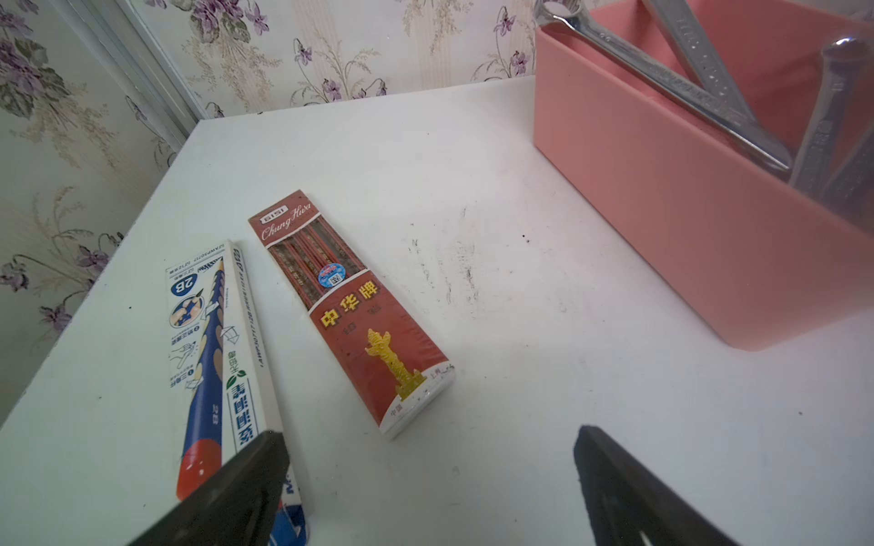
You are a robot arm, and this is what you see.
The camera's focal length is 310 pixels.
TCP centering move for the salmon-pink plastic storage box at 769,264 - Right 14.6 cm, then up 3.0 cm.
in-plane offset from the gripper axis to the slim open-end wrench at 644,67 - Right 13.9 cm, then up 10.9 cm.
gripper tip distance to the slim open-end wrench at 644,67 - 24.7 cm.
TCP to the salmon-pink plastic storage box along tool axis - 5.6 cm.
